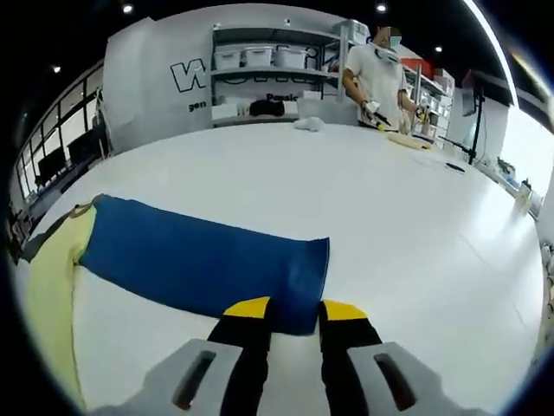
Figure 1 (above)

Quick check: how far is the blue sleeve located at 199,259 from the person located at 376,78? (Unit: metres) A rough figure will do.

1.30 m

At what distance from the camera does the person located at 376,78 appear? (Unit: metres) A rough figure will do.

0.80 m

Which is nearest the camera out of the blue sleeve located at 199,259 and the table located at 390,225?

The blue sleeve

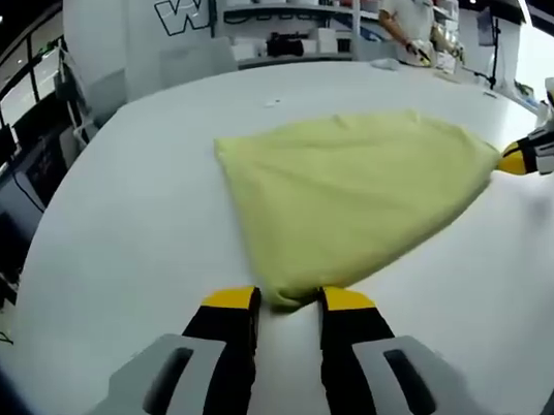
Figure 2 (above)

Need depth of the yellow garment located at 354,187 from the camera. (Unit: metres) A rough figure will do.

0.17 m

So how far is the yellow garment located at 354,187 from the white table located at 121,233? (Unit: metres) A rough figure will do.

0.22 m

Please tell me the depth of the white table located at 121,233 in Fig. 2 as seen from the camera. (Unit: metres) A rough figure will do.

0.17 m

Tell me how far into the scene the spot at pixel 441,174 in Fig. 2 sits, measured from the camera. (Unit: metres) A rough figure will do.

0.17 m

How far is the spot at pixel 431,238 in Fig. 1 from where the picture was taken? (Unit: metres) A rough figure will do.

0.18 m

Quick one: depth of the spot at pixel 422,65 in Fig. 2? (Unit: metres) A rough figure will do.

1.00 m

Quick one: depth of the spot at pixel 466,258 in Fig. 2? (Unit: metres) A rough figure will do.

0.12 m

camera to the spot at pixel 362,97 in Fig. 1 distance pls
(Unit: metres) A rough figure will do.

0.85 m

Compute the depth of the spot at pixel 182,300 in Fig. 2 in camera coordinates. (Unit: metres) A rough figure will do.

0.13 m

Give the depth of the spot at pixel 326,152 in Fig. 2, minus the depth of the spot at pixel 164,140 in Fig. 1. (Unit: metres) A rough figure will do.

-0.49 m

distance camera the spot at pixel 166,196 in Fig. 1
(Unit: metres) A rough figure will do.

0.25 m

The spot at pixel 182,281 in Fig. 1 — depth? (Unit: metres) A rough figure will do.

0.13 m

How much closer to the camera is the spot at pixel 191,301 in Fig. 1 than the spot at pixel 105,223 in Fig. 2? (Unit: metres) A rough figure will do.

0.06 m

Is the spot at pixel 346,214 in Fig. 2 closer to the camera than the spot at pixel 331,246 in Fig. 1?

Yes

